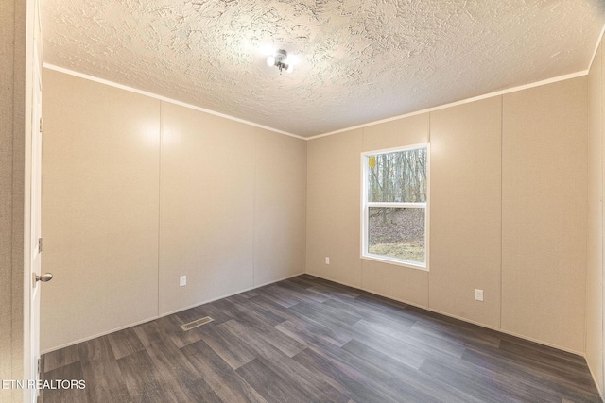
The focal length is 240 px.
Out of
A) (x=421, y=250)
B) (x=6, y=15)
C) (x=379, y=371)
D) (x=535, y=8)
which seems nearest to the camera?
(x=6, y=15)

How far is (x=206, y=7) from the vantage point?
148 cm

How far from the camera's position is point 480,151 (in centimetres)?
264

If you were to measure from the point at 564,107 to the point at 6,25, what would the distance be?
3.69 m

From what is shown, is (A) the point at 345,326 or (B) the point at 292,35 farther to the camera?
(A) the point at 345,326

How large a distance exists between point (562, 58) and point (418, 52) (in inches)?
47.4

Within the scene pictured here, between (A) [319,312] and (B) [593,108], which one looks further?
(A) [319,312]

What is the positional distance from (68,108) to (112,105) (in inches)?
13.3

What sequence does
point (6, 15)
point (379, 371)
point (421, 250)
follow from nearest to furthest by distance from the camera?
1. point (6, 15)
2. point (379, 371)
3. point (421, 250)

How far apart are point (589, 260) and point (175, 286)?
4.05 m

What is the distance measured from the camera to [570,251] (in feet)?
7.10

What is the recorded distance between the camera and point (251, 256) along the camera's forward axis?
12.0ft

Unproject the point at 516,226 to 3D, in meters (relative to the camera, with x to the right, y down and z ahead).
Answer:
(2.15, 0.26, 2.43)

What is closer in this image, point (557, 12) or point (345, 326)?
point (557, 12)

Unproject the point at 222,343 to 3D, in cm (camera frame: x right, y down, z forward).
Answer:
(-76, 136, 231)

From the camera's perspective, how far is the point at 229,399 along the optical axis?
65.6 inches

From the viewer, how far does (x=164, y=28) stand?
5.44 feet

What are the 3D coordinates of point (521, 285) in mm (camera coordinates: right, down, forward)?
(2167, 833, 2389)

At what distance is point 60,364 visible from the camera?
1.96 meters

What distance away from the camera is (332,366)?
199cm

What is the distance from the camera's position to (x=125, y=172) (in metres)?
2.52

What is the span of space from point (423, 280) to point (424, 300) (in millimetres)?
246

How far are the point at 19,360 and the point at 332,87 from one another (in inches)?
107
